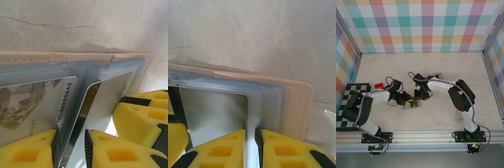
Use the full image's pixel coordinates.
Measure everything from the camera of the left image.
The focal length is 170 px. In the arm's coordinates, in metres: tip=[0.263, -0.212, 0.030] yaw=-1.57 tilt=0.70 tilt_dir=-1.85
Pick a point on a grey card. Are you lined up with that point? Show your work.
Grey card: pixel (107, 98)
Going straight down, the gripper lands at: (63, 128)
Error right in the picture ≈ 0.035 m
Error up in the picture ≈ 0.005 m
Picture right, in the arm's axes = (cos(yaw), sin(yaw)) = (cos(-1.57), sin(-1.57)) = (0.001, -1.000)
Picture up, in the arm's axes = (-sin(yaw), cos(yaw)) = (1.000, 0.001)
Move = error right · picture right + error up · picture up = 0.035 · (0.001, -1.000) + 0.005 · (1.000, 0.001) = (0.005, -0.035) m
Goal = tip + move = (0.263, -0.212) + (0.005, -0.035) = (0.268, -0.247) m
Distance to move = √(0.005² + (-0.035)²) = 0.035 m
Lined up (within 0.02 m)? 0.035 ≥ 0.02, so no
